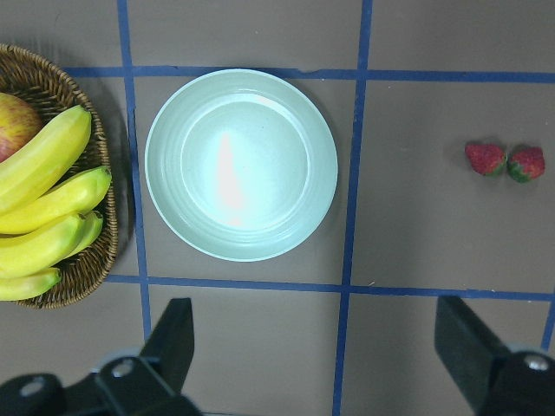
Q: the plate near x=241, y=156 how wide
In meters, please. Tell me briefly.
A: Edge to edge, the plate near x=241, y=156 spans 0.196m.
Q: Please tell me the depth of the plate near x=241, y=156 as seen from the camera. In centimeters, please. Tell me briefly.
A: The plate near x=241, y=156 has a depth from the camera of 42.7cm.
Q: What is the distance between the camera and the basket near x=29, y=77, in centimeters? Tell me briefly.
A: The camera sees the basket near x=29, y=77 at a depth of 40.9cm.
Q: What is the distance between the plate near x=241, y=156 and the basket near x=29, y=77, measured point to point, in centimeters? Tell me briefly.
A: The plate near x=241, y=156 and the basket near x=29, y=77 are 22.7cm apart.
